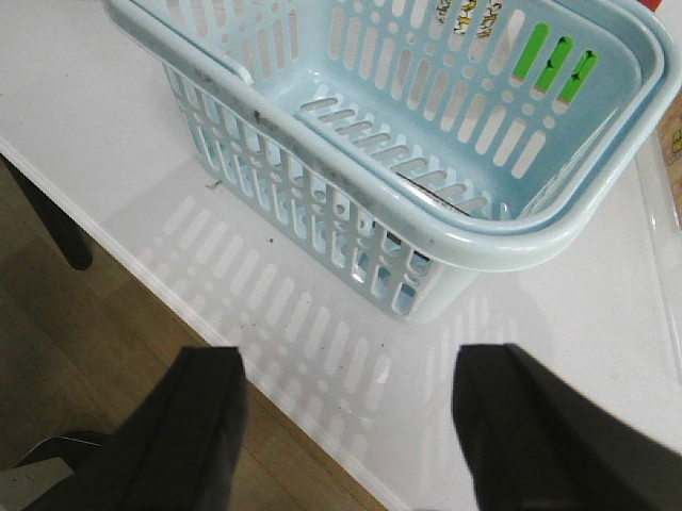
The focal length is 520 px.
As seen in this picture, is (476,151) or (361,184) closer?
(361,184)

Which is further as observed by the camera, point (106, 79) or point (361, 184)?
point (106, 79)

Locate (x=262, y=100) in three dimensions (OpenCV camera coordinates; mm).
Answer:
(-37, -71, 263)

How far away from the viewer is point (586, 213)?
0.25 m

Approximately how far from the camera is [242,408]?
0.11 m

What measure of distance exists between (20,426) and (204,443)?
1296 mm

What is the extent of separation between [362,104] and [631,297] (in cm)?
29.3

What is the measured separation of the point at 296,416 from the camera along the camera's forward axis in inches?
14.59

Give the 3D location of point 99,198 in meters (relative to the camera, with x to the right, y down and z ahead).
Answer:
(-0.200, -0.038, 0.444)

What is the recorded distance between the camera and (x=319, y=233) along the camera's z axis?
15.30 inches

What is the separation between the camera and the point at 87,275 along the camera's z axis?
1.32 meters

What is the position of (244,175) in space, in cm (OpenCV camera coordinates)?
(-7.2, -5.3, 40.7)

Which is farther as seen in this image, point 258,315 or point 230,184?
point 230,184

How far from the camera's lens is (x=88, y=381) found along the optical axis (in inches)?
47.13

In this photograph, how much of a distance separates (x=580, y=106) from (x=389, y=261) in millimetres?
180

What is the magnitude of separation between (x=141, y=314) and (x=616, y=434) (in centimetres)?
132.3

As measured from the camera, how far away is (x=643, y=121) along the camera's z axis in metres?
0.28

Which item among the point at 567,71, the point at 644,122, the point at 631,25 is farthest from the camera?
the point at 567,71

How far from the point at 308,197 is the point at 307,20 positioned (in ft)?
0.72

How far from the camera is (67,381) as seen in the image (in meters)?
1.19

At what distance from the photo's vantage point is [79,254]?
128.5 centimetres

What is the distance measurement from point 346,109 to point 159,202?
197 millimetres

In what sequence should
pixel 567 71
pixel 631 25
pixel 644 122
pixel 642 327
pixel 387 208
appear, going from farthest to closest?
pixel 642 327 > pixel 567 71 > pixel 631 25 > pixel 644 122 > pixel 387 208
